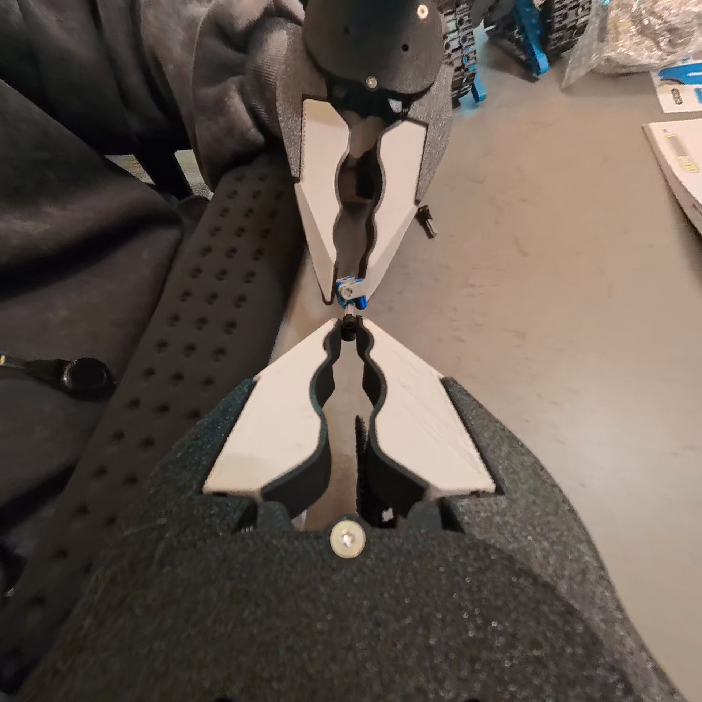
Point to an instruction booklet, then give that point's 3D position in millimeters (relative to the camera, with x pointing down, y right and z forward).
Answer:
(680,167), at (-138, 247, 221)

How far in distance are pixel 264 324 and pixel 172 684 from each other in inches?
7.48

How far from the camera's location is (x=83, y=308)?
0.830 ft

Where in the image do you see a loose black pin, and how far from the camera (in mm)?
[427, 224], 235 mm

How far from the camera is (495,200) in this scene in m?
0.242

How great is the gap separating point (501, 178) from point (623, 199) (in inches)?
3.49

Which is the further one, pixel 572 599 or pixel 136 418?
pixel 136 418

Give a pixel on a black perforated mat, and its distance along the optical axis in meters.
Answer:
(197, 323), 0.214 meters

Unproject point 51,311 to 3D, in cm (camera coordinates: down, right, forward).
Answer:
(-3.2, -24.1, 23.7)

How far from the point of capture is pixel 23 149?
0.223 metres

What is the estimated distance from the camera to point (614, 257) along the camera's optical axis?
0.206 m

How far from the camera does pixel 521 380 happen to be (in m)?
0.183

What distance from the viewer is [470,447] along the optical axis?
0.072 m

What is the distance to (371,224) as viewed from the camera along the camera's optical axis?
6.50 inches

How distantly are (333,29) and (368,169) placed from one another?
63 mm

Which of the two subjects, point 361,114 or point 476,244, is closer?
point 361,114

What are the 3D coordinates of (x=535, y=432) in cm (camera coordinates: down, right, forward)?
(4.7, 10.7, 17.0)

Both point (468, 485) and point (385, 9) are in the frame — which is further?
point (385, 9)

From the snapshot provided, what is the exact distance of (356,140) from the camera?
180 millimetres

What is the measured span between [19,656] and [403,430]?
0.231 m
